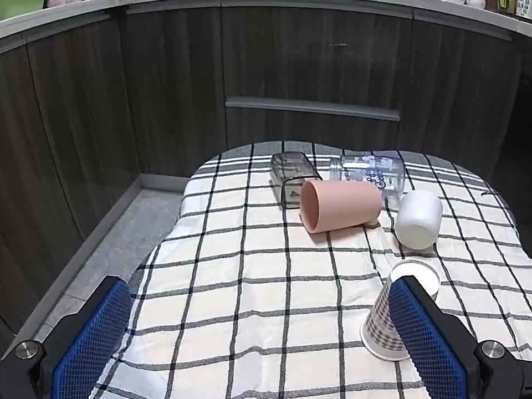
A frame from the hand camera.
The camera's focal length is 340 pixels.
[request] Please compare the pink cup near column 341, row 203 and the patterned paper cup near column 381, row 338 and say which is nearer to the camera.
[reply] The patterned paper cup.
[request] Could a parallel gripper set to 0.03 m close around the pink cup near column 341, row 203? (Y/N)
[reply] N.
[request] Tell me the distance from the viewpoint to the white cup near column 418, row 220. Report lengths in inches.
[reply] 16.3 in.
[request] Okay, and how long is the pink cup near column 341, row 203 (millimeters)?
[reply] 118 mm.
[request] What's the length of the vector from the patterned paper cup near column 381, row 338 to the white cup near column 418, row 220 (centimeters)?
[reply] 18.0 cm.
